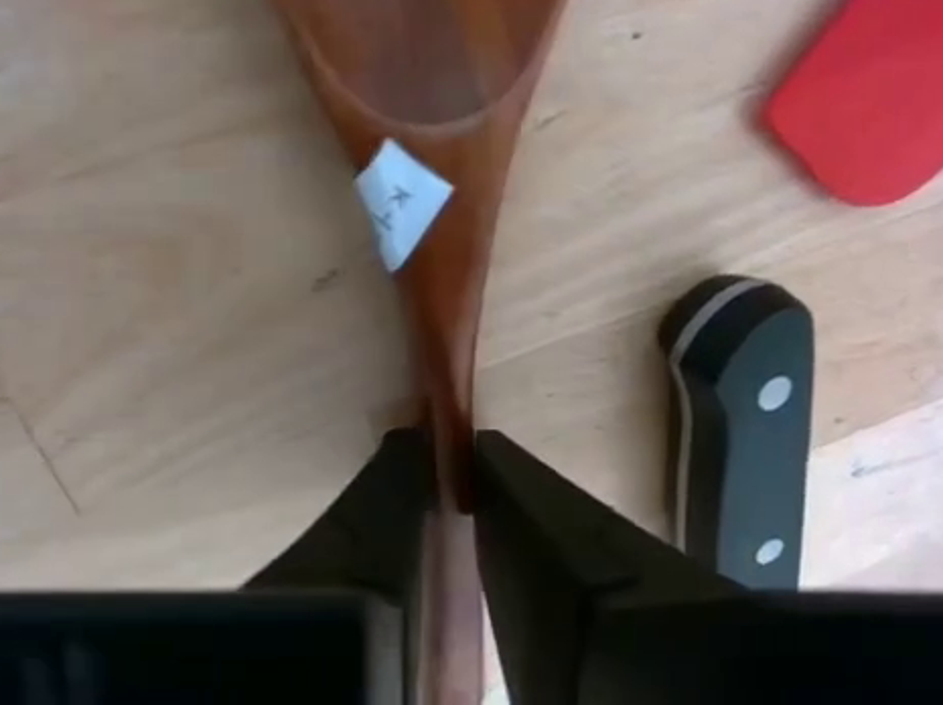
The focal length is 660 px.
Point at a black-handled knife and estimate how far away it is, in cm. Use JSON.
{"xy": [737, 464], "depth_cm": 9.7}
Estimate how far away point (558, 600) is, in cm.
6.4
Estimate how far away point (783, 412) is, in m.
0.095
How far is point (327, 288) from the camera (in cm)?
7.3
